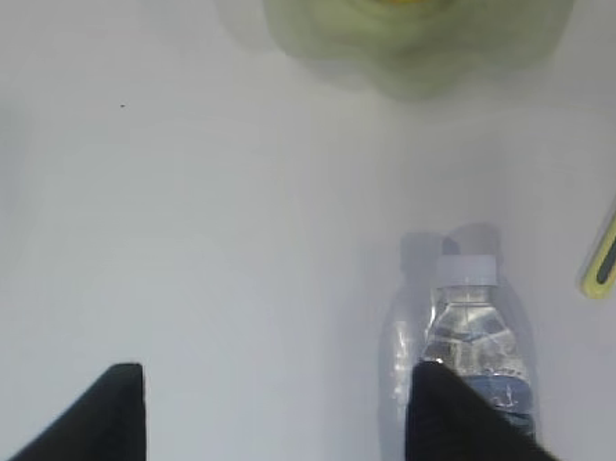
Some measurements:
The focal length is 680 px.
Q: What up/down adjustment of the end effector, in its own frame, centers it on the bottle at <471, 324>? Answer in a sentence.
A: Move the gripper 104 millimetres down.
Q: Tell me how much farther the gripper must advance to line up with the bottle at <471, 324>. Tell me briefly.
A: Approx. 230 millimetres.
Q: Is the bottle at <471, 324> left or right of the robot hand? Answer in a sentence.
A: The answer is right.
